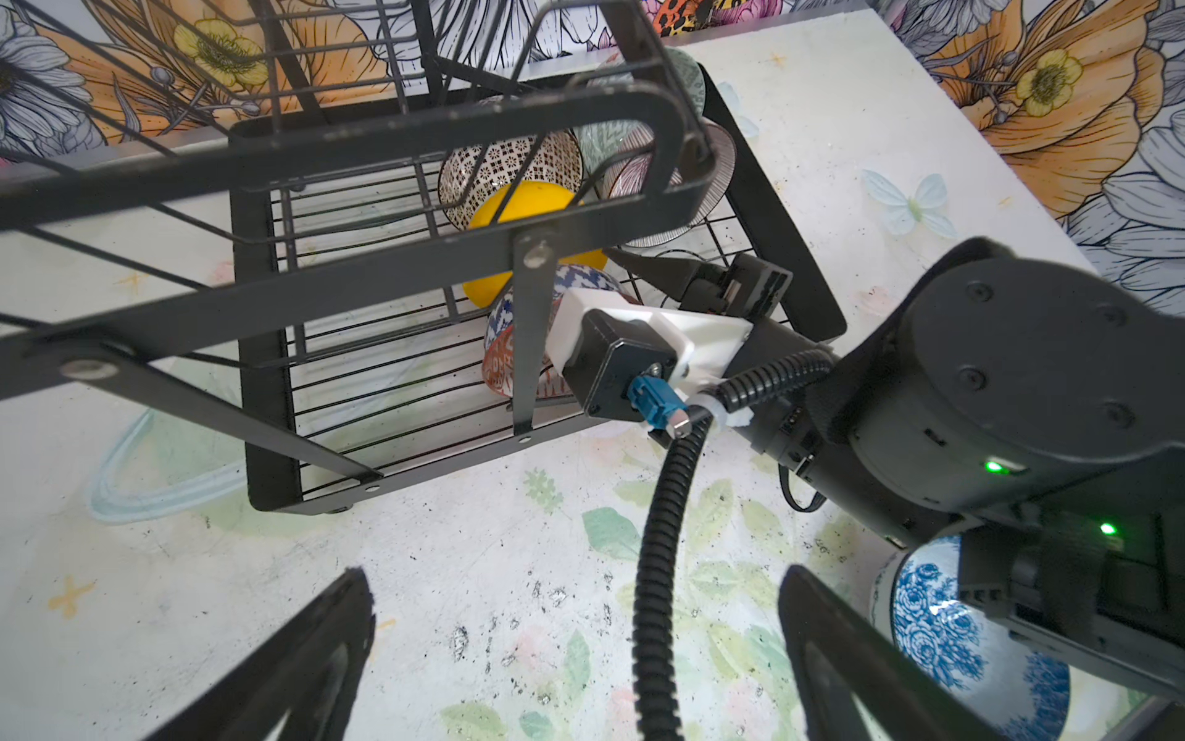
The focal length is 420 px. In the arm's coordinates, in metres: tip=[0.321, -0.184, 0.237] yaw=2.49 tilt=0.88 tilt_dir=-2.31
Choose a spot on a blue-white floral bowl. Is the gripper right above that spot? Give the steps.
Blue-white floral bowl: pixel (1006, 680)
Going straight down, the gripper lands at: (543, 564)
Gap right in the picture ≈ 0.310 m
Gap up in the picture ≈ -0.069 m
Picture right, in the arm's axes = (cos(yaw), sin(yaw)) = (cos(2.49), sin(2.49)) = (-0.795, 0.606)
Picture up, in the arm's axes = (-sin(yaw), cos(yaw)) = (-0.606, -0.795)
Move = gap right · picture right + gap up · picture up = 0.310 · (-0.795, 0.606) + (-0.069) · (-0.606, -0.795) = (-0.205, 0.243) m
New position = tip + move = (0.321, -0.184) + (-0.205, 0.243) = (0.116, 0.059) m
Distance to move = √((-0.205)² + 0.243²) = 0.318 m
Lined up (within 0.02 m)? 0.318 ≥ 0.02, so no
